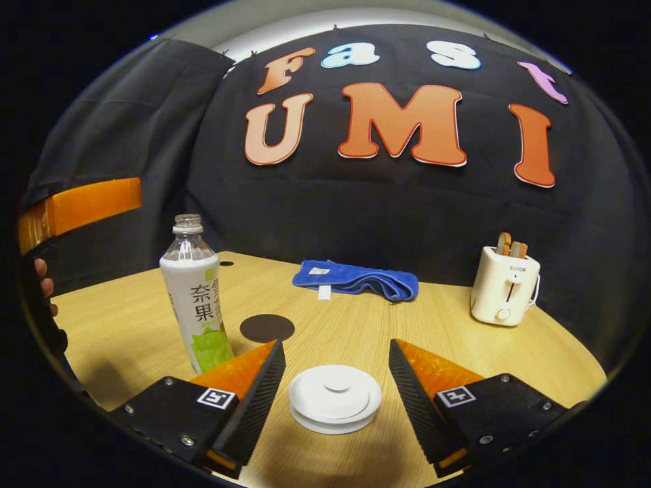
The real-world distance between the coaster at (x=266, y=328) and the folded blue towel at (x=356, y=279) is approximately 24.5cm.
The z-distance from the camera to the folded blue towel at (x=356, y=279) is 48.4cm.
The depth at the coaster at (x=266, y=328) is 31.4cm.
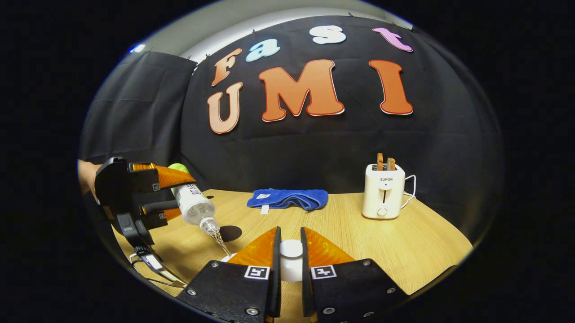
The real-world distance between the wooden table at (x=359, y=233) and the white toaster at (x=383, y=190) is approximately 13.1cm.
The z-distance from the camera to the folded blue cloth at (x=287, y=198) is 49.2cm.
The depth at the white toaster at (x=383, y=190) is 28.8cm.
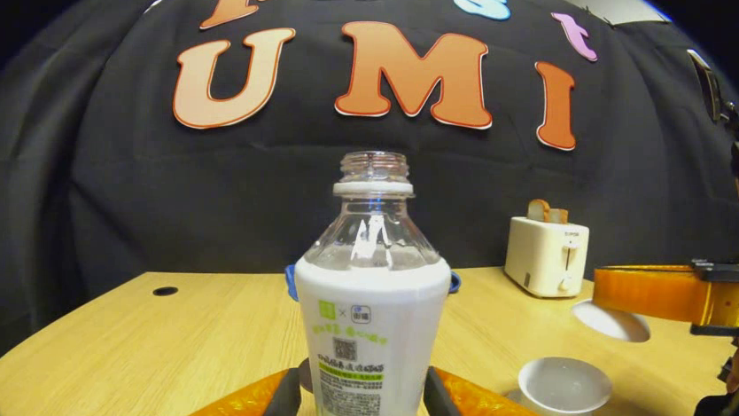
The real-world distance between the surface at (x=268, y=346) and the surface at (x=308, y=103) is approximately 49.6cm.
The z-distance from the camera to the surface at (x=203, y=158) is 50.8cm.
The depth at the surface at (x=217, y=278) is 51.9cm.
